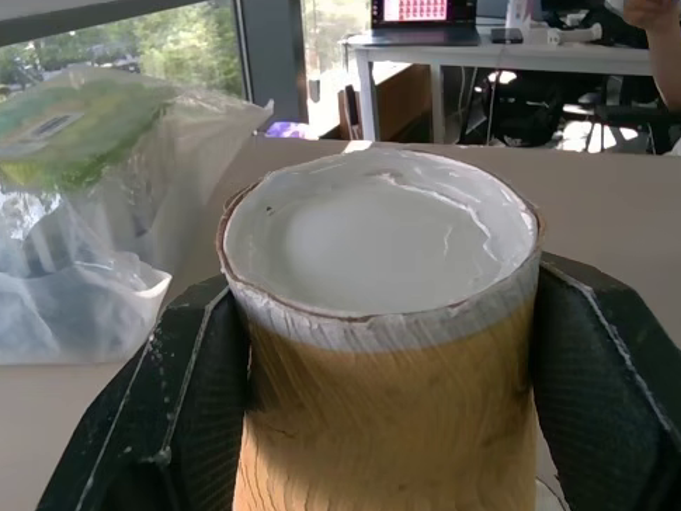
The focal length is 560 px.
What's the distance to point <496, 343> from the camera position? Reply in plain English.
The camera is separated from point <496, 343> by 7.9 cm.
What's the z-distance of point <514, 3> from the camera? Reply in plain English.
The image puts point <514, 3> at a depth of 141.6 cm.
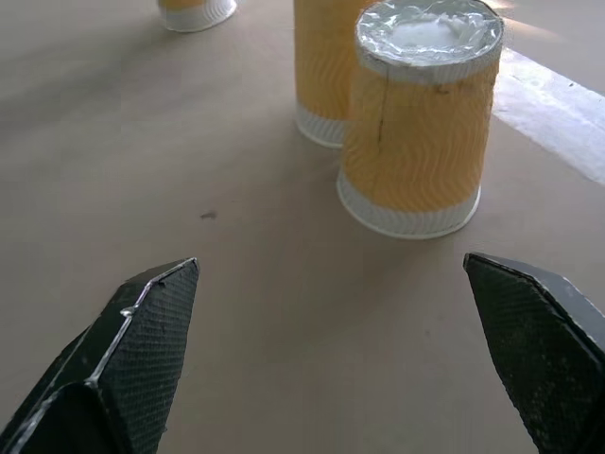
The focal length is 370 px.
What's the distance to point <128, 50> from the camera position? Reply in plain English.
The camera is separated from point <128, 50> by 32.3 cm.
What's the z-distance of point <83, 96> from the camera? Reply in plain English.
The image puts point <83, 96> at a depth of 29.1 cm.
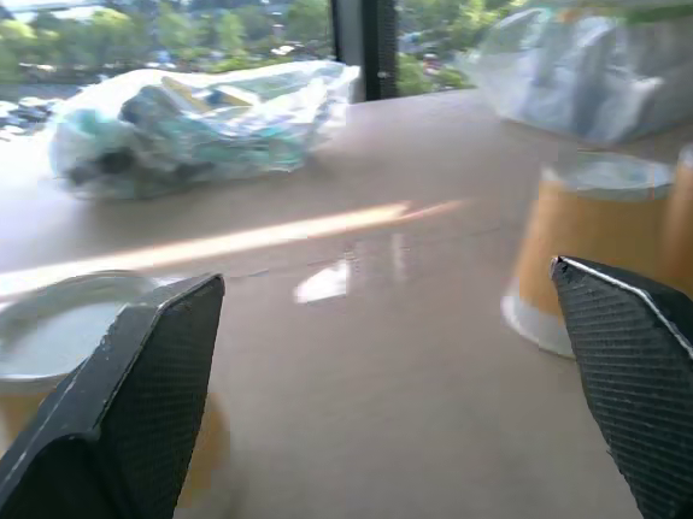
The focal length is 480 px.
What's the distance to point <46, 372> from the camera position? Reply in plain English.
The camera is separated from point <46, 372> by 12.4 cm.
What's the z-distance of point <588, 24> from the camera? Reply in plain English.
The image puts point <588, 24> at a depth of 44.1 cm.
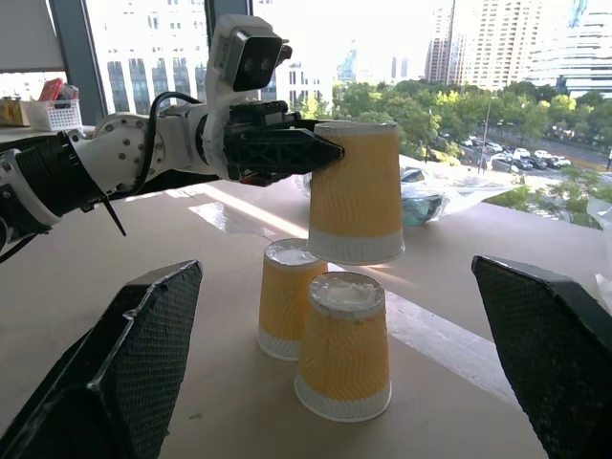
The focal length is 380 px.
What's the distance to point <76, 153> from the camera position? Reply in plain English.
The camera is separated from point <76, 153> by 30.3 cm.
What's the z-distance of point <197, 158> from the camera? Reply in plain English.
The image puts point <197, 158> at a depth of 32.9 cm.
